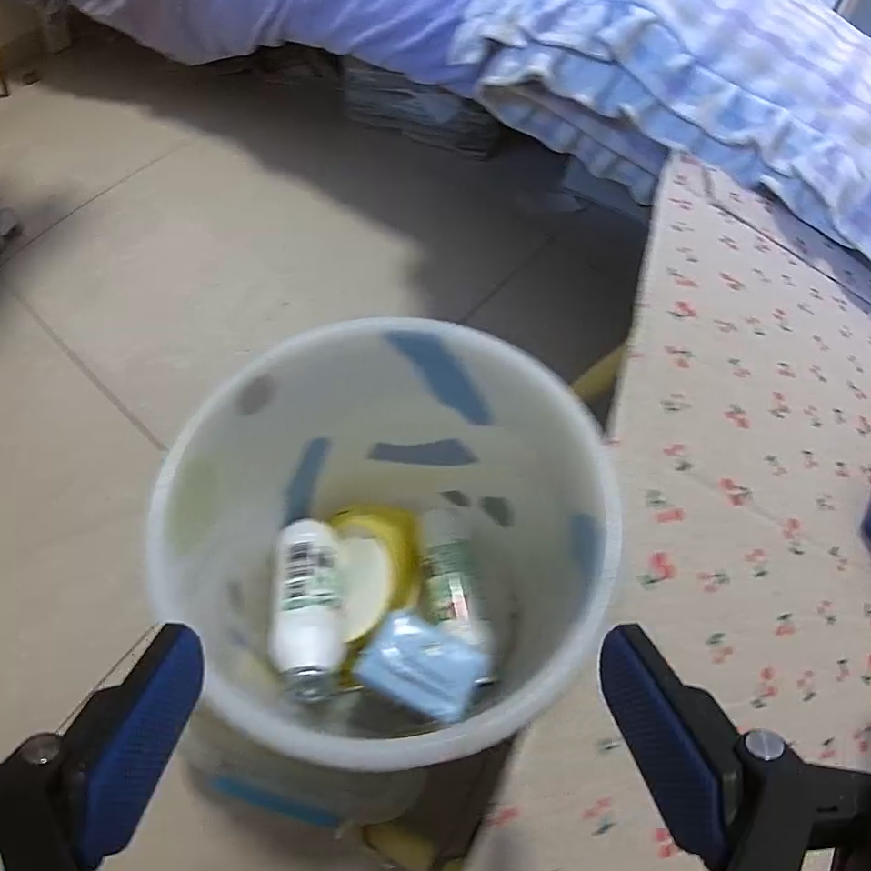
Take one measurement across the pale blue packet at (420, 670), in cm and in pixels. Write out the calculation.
Real size ≈ 3.9 cm
Endpoints: (403, 705), (443, 626)
Apparent size = √((443 − 403)² + (705 − 626)²) = 89 px
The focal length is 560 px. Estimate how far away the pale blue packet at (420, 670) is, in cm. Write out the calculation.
Depth = focal length × real size / apparent size = 560 × 3.9 / 89 = 24.5 cm
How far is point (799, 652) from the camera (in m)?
0.201
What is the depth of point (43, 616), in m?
0.455
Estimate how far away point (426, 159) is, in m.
0.798
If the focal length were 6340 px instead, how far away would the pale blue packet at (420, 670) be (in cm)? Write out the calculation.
Depth = focal length × real size / apparent size = 6340 × 3.9 / 89 = 277.8 cm
